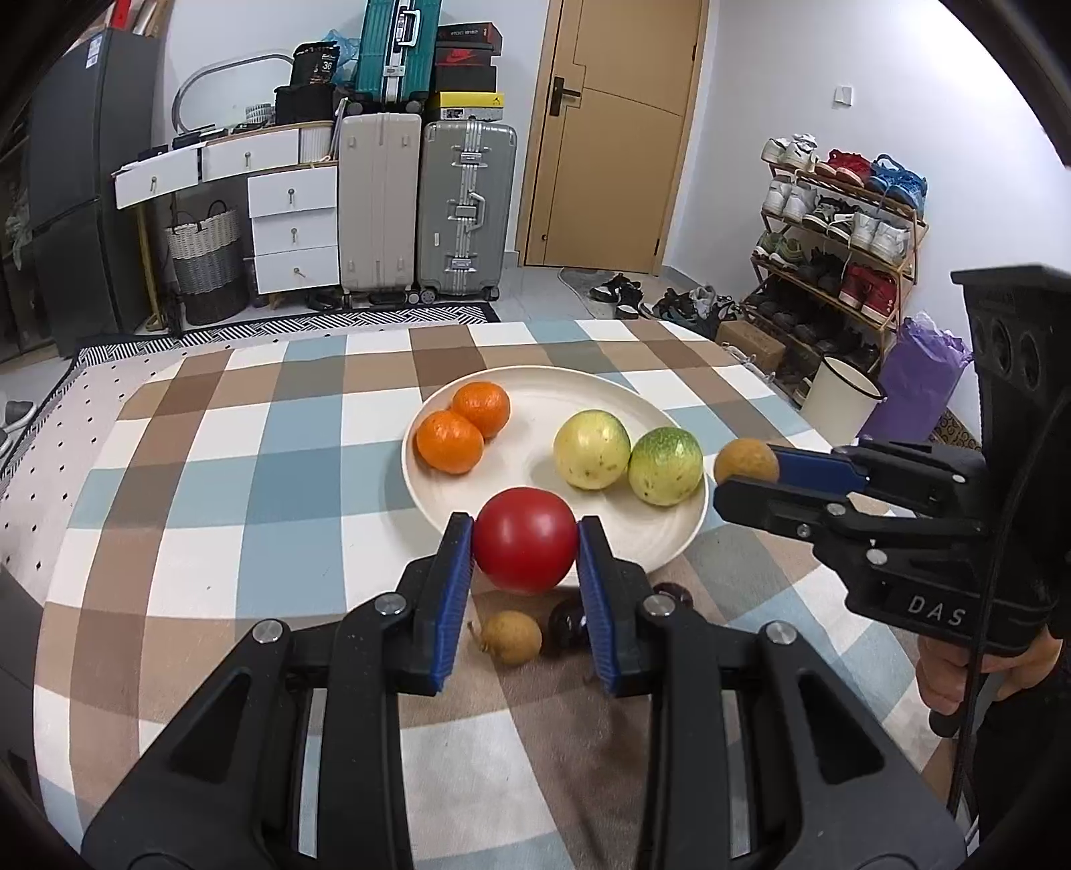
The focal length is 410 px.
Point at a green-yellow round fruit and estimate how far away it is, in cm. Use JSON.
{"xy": [593, 445], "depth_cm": 26.6}
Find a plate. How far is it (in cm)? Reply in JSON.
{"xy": [648, 536], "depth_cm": 26.4}
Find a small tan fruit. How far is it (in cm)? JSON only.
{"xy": [511, 638], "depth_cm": 18.0}
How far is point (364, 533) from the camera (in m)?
0.243
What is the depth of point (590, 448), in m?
0.266
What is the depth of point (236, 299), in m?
1.471
